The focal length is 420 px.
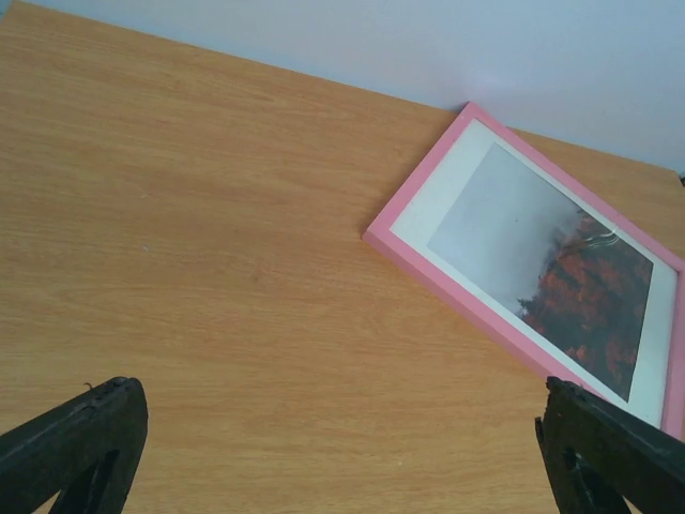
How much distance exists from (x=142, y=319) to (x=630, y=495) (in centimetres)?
38.2

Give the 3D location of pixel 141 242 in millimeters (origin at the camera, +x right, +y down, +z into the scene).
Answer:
(-193, -11, 408)

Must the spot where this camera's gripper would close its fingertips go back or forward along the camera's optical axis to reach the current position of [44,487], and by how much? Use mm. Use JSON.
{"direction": "back", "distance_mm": 31}

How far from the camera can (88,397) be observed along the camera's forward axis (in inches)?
3.08

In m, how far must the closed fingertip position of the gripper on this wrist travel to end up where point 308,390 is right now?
0.313

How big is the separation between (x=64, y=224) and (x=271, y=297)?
206mm

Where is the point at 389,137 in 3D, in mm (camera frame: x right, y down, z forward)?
(70, -164, 590)

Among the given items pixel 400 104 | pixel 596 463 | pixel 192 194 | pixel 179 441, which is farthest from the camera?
pixel 400 104

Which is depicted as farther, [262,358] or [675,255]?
[675,255]

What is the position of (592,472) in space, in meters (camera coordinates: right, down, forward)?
(0.048, 0.042, 0.079)

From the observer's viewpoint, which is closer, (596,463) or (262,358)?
(596,463)

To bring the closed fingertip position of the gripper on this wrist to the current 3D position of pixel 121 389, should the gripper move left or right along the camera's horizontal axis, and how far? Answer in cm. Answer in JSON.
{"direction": "left", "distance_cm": 4.5}

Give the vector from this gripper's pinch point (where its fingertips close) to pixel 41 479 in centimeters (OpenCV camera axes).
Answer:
(-4.6, 0.1, -3.2)

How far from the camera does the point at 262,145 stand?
51.1 cm

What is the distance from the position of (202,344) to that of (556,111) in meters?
0.640

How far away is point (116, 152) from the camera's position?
44.4 cm

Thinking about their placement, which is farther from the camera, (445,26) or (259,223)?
(445,26)

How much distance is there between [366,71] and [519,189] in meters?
0.280

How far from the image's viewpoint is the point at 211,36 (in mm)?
549

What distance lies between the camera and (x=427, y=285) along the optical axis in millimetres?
484

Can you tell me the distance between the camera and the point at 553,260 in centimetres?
56.4

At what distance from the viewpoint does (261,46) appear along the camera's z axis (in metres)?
0.562

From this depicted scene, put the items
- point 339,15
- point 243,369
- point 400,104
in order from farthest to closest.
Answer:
1. point 400,104
2. point 339,15
3. point 243,369

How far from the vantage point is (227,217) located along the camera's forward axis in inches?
17.70

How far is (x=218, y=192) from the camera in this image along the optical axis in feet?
1.513

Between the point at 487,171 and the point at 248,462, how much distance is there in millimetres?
487

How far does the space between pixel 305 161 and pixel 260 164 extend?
0.189 ft
